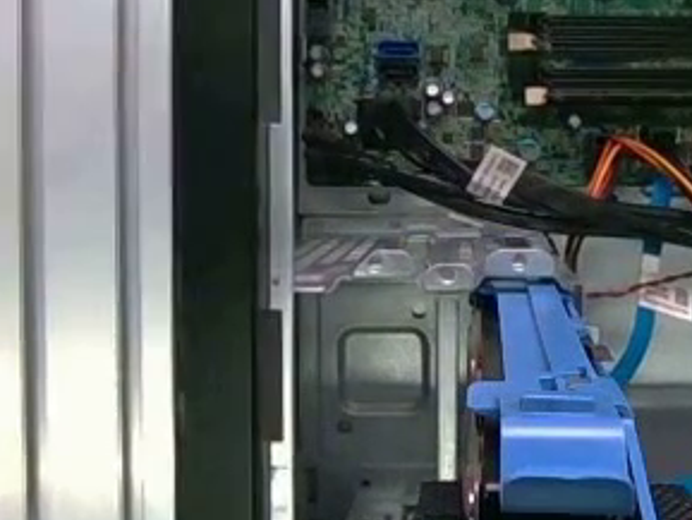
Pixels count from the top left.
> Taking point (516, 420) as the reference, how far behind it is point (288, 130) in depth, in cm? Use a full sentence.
The camera's distance to point (288, 130) is greater than its distance to point (516, 420) by 9.6 centimetres.
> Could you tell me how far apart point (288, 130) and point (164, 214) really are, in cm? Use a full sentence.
Measured point to point, point (288, 130) and point (164, 214) are 19.0 centimetres apart.
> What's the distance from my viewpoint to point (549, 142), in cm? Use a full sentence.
The camera is separated from point (549, 142) by 36.8 centimetres.
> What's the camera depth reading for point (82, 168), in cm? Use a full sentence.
Point (82, 168) appears at a camera distance of 41.3 centimetres.
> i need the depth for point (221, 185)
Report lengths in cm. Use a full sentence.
Looking through the camera, point (221, 185) is about 22.7 centimetres away.
